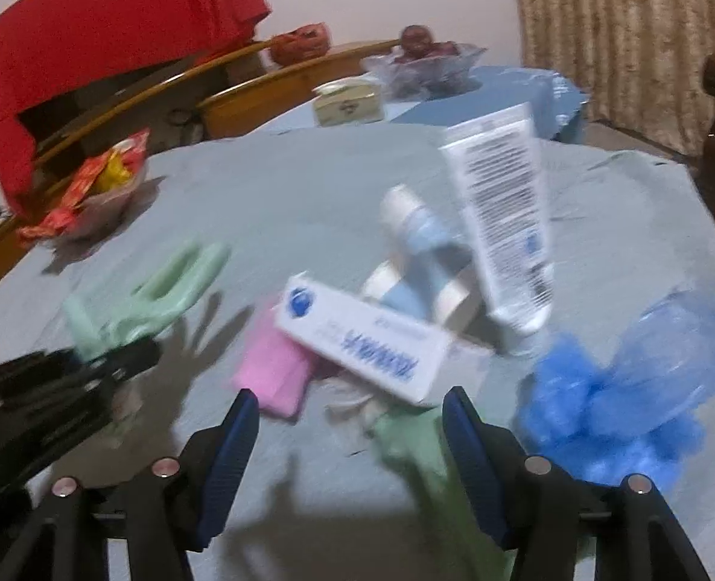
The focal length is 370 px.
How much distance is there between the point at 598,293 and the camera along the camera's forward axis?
8.35 inches

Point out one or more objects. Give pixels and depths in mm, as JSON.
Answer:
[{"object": "pink pouch", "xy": [273, 370], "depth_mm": 196}, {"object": "blue plastic bag", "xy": [629, 400], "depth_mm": 109}, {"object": "white tube", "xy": [508, 225], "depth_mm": 163}, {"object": "glove", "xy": [152, 291], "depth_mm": 206}, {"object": "white alcohol-pad box", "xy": [369, 346], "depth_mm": 150}]

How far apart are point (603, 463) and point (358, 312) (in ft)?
0.405

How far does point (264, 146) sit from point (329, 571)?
0.629 meters

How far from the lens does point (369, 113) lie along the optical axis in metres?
0.570

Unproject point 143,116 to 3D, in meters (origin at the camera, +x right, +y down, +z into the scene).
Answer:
(-0.917, -0.755, 1.274)

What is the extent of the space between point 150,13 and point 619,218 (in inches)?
58.26

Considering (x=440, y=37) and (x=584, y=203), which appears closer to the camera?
(x=584, y=203)

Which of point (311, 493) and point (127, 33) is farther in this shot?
point (127, 33)

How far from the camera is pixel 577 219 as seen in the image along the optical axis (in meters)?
0.273

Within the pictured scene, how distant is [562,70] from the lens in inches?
68.51

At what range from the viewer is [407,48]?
63.3 cm

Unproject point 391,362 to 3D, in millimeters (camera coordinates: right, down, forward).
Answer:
(13, 28, 142)

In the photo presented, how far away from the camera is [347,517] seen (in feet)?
0.505

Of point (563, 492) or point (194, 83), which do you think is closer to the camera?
point (563, 492)

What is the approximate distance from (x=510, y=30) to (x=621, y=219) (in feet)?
7.743

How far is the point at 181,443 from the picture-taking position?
20.5 centimetres

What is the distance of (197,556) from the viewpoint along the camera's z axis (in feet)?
0.479
